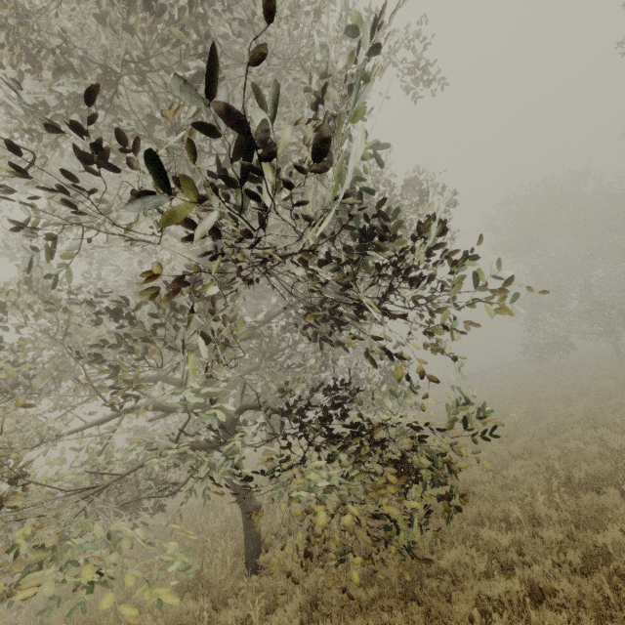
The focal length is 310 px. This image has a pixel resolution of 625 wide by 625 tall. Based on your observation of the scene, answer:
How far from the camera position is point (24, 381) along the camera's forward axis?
5352 millimetres

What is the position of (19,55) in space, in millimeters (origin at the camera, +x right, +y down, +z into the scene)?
(-3360, -2946, 3578)

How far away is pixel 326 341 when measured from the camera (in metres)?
4.50

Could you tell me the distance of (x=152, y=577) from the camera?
22.5ft

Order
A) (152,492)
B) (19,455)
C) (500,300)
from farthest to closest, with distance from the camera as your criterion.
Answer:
(152,492) > (19,455) > (500,300)

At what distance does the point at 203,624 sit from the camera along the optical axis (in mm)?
5281

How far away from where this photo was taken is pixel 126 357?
8.59 metres

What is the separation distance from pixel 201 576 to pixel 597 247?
3200 cm

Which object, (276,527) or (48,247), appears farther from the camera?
(276,527)

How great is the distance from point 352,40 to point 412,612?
10.2 m

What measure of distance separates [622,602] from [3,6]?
862cm

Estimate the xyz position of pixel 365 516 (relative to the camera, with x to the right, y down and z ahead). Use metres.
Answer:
(0.65, 2.49, 3.83)

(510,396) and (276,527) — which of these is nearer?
(276,527)

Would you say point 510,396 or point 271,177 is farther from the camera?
point 510,396

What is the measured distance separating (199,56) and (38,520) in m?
6.66

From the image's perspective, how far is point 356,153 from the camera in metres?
1.19

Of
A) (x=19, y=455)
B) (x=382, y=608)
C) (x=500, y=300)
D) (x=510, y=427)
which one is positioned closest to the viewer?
(x=500, y=300)

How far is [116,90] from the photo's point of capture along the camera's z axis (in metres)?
3.29

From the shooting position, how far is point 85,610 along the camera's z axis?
4.01 meters

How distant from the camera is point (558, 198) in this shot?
1064 inches

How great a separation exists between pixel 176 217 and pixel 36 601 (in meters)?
10.0

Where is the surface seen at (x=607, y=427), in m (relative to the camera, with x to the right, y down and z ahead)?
(10.04, 3.90, 10.62)
